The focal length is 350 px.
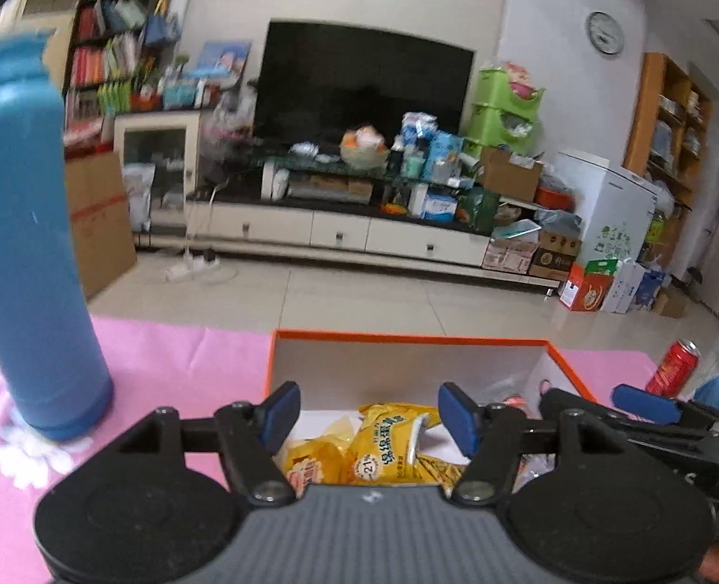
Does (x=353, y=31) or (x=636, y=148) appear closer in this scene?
(x=353, y=31)

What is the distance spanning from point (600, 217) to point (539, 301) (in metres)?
0.585

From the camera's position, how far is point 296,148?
151.0cm

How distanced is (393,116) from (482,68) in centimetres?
69.9

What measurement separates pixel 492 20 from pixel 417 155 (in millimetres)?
1198

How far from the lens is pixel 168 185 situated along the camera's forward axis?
1456 mm

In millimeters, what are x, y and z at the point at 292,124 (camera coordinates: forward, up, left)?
(1552, 821, 336)

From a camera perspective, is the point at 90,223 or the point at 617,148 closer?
the point at 90,223

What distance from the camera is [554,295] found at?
5.707 feet

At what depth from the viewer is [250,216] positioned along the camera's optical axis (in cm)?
140.7

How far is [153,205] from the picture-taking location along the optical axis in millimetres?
1476

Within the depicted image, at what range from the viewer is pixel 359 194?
1.497 meters

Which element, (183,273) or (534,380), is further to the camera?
(183,273)

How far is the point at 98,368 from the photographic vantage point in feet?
0.886

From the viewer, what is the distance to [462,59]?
136.9cm

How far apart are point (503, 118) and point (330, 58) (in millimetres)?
948

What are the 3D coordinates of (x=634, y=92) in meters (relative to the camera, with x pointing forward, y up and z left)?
(1.647, 1.521, -2.011)

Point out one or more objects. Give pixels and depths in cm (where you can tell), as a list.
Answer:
- red can (674, 375)
- orange-rimmed box (411, 340): 31.1 cm
- tall blue thermos (32, 255)
